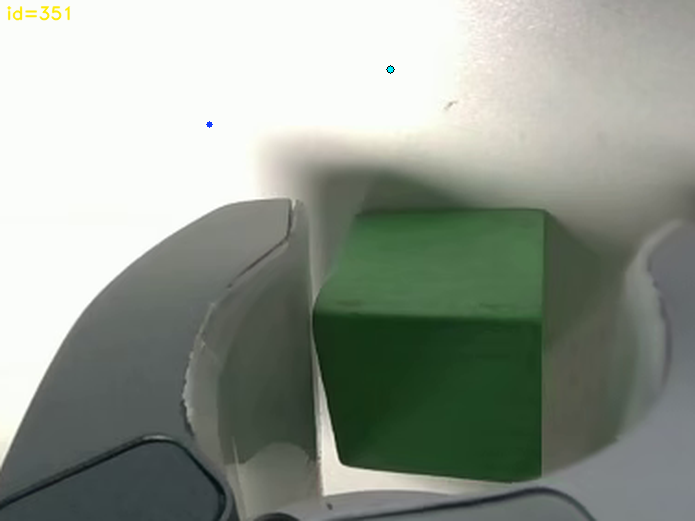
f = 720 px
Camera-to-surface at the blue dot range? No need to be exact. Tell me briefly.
About 16 cm from the camera.
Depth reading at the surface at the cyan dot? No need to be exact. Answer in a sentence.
It's 14 cm away.
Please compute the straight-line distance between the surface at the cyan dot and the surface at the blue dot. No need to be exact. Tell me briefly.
Estimated: 4 cm.
